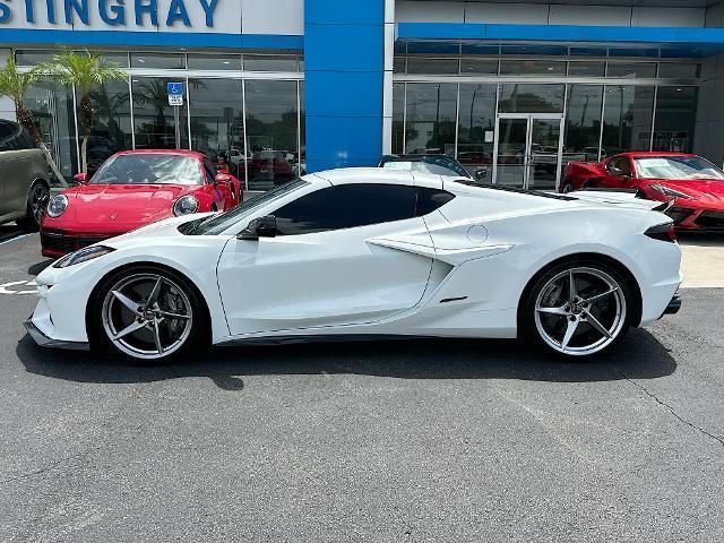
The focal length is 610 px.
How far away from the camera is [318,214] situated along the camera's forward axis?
171 inches

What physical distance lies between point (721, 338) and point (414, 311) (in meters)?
2.78

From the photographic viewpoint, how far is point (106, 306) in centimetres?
419

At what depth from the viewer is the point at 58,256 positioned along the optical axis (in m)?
6.76

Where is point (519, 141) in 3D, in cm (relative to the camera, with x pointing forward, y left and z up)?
(1791, -466, 383)

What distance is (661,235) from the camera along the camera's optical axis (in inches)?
173

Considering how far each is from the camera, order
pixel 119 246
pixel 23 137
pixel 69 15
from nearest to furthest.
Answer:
pixel 119 246
pixel 23 137
pixel 69 15

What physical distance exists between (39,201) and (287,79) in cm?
806

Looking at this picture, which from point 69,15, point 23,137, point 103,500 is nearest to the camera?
point 103,500

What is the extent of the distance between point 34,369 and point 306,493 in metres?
2.50

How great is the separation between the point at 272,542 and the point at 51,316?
8.61 feet

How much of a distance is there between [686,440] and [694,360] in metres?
1.48

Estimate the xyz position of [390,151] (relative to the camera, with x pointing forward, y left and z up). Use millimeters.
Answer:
(15844, -754, 3148)

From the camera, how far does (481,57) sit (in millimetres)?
17328

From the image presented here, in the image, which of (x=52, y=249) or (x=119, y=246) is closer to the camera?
(x=119, y=246)

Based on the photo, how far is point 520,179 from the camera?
18125 mm

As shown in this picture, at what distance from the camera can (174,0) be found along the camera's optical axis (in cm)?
1522

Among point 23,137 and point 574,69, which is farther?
point 574,69

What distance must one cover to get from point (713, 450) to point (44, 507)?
3246 millimetres

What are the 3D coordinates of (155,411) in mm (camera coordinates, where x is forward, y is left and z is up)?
(3586, 1221, -826)

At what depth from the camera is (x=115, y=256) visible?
4156 mm

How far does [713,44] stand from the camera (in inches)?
585

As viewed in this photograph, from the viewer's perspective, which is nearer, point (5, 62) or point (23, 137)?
point (23, 137)
